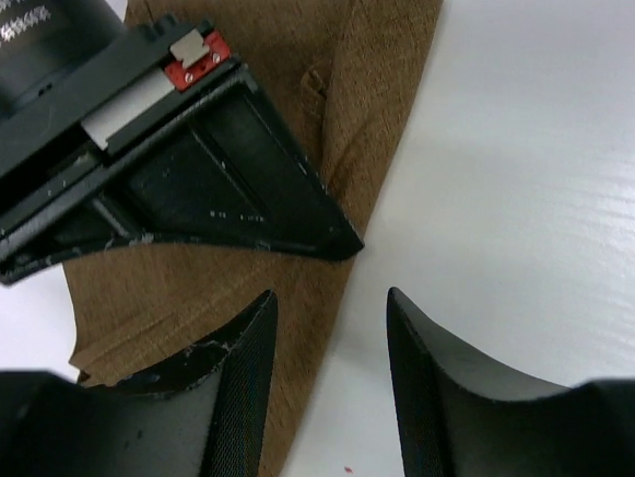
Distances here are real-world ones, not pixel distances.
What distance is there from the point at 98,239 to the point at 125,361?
15.6 centimetres

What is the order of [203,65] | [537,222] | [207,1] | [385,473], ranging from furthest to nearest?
[207,1] → [385,473] → [537,222] → [203,65]

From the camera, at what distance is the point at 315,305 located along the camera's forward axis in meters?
0.20

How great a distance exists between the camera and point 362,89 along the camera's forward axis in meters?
0.18

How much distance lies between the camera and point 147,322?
261 mm

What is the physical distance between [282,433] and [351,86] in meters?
0.16

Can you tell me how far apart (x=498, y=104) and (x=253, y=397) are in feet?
0.46

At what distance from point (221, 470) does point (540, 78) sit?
0.538 feet

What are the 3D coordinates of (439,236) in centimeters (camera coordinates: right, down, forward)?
(5.0, 0.0, 17.4)

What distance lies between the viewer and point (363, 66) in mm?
181

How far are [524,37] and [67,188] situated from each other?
0.17 meters

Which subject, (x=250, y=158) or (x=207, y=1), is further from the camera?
(x=207, y=1)

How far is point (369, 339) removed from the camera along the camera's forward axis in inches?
7.45

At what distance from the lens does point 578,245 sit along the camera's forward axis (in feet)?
0.48

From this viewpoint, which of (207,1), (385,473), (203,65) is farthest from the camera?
(207,1)

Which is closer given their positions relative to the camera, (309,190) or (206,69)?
(206,69)

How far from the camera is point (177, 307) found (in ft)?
0.81

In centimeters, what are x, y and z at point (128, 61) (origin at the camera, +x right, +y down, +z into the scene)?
(-5.4, -5.0, 12.4)

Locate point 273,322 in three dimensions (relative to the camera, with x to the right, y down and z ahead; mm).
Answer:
(-14, 28, 143)

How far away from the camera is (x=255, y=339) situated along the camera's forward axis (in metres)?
0.11

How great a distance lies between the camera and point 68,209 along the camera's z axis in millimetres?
130

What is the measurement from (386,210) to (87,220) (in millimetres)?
114
